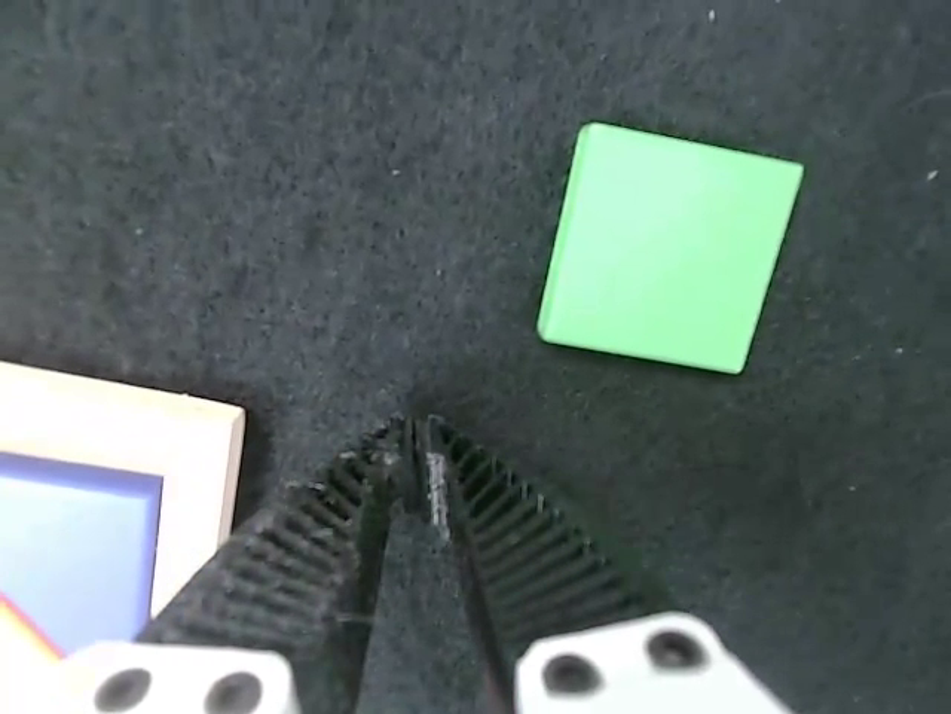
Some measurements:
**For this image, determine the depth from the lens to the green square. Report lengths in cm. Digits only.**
11.1

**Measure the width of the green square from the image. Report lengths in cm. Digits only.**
3.7

